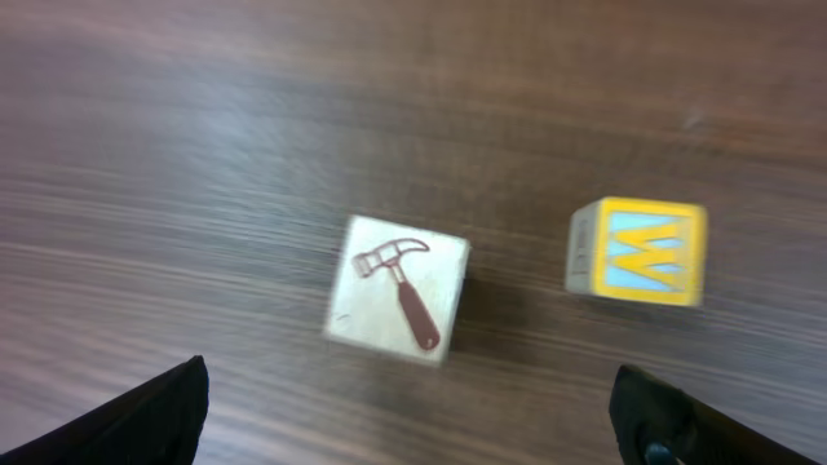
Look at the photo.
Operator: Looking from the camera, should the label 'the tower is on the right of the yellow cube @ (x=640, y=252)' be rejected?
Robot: Yes.
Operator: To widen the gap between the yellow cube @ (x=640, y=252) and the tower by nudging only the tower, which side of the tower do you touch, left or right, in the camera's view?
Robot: Right.
